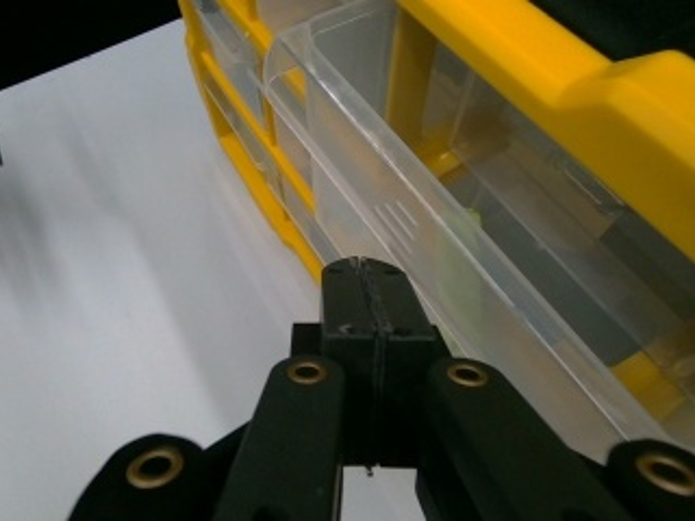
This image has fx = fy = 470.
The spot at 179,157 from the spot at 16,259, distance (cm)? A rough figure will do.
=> 18 cm
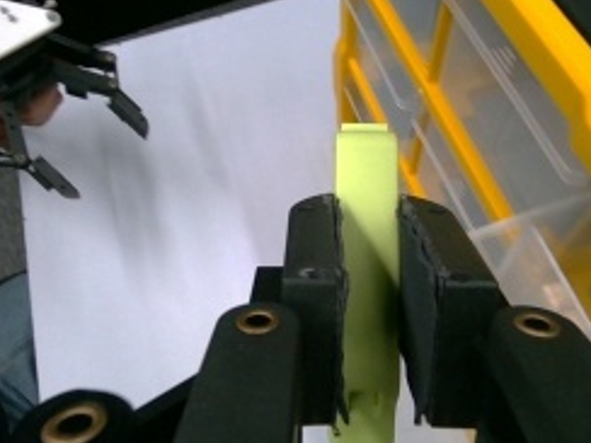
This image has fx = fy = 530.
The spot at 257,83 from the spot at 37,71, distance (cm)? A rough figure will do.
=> 24 cm
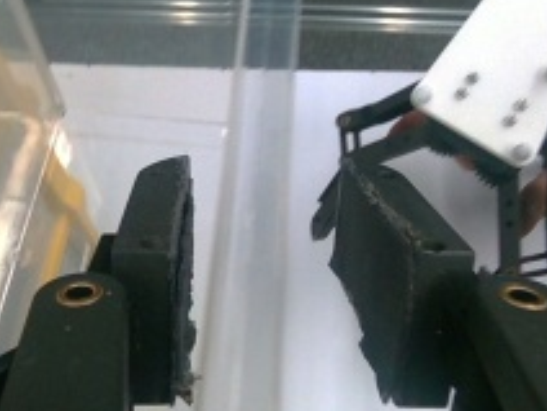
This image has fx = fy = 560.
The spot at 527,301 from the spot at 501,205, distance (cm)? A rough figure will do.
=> 22 cm
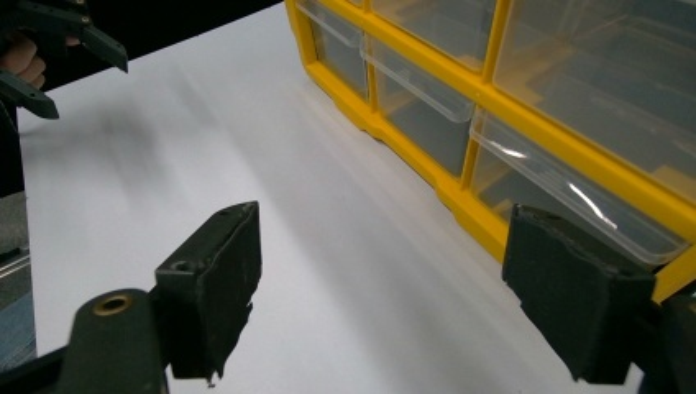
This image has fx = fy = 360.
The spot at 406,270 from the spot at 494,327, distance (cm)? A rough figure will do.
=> 7 cm
